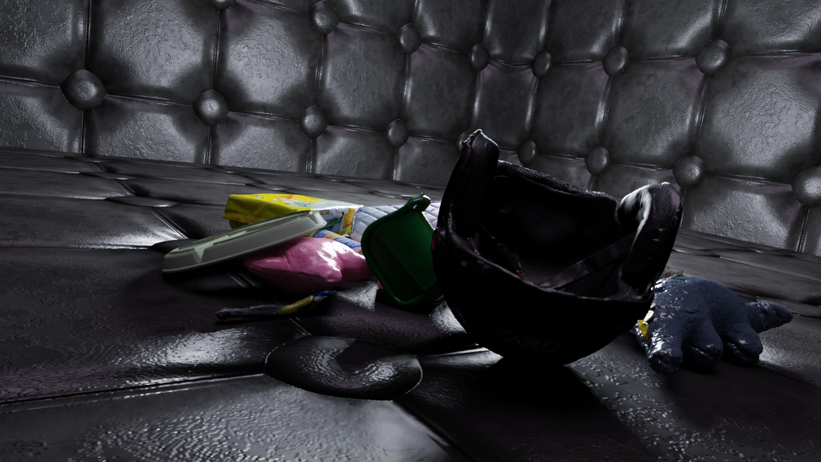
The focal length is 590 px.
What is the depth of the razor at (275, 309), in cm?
67.1
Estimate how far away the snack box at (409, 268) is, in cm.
86.9
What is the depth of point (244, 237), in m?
0.804
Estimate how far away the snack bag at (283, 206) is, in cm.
106.5
